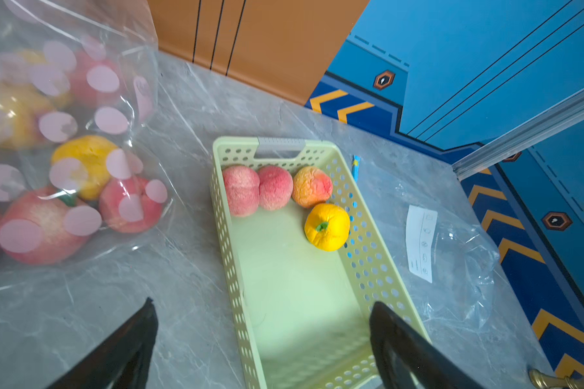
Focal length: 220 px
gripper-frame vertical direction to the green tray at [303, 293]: Down.
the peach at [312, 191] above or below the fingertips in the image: Above.
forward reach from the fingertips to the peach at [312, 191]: 23.6 cm.
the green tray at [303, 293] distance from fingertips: 23.4 cm.
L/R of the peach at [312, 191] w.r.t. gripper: Right.
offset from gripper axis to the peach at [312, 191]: 7.1 cm right, 6.3 cm down.
